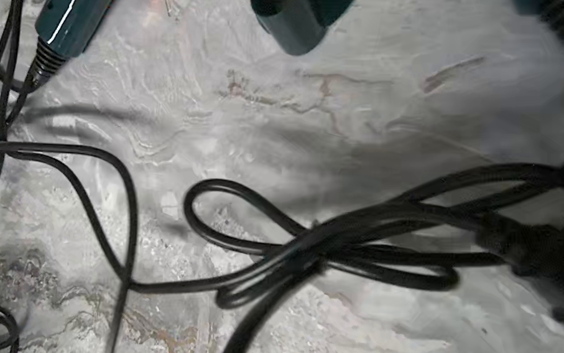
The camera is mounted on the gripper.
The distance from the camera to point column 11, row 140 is 11.6 inches.
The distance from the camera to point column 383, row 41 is 8.2 inches.
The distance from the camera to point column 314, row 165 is 8.2 inches.
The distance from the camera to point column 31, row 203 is 10.9 inches.
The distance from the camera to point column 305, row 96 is 8.6 inches.
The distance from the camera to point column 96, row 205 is 10.0 inches.
